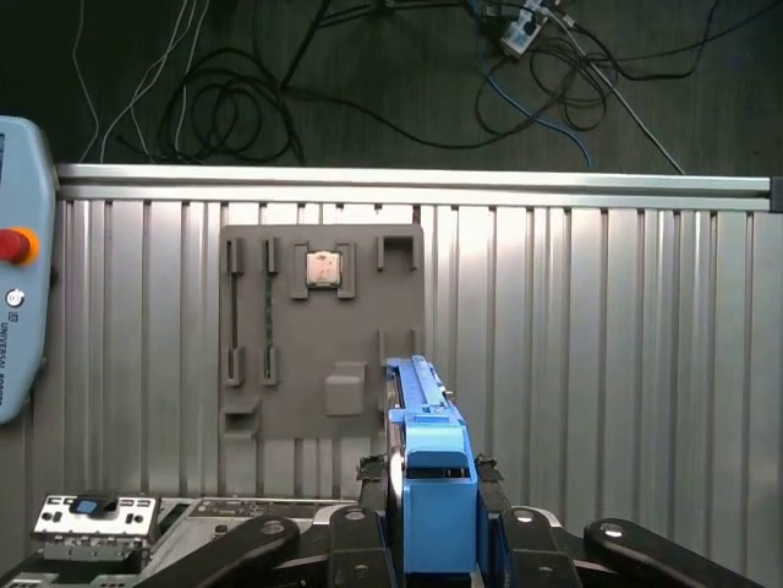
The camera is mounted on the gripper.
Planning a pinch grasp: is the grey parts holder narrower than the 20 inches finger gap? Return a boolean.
true
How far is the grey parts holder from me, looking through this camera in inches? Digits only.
19.4
